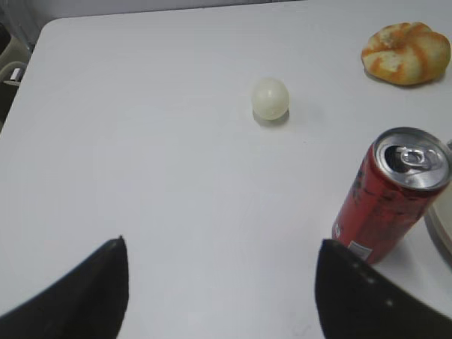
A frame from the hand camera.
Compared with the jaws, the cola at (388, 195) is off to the right.
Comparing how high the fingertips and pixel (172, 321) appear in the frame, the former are higher.
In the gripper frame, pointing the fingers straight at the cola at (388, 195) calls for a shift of 4.7 inches to the right and 1.5 inches down.
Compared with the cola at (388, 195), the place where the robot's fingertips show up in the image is lower.
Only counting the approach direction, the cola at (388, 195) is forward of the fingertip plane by 5.5 inches.
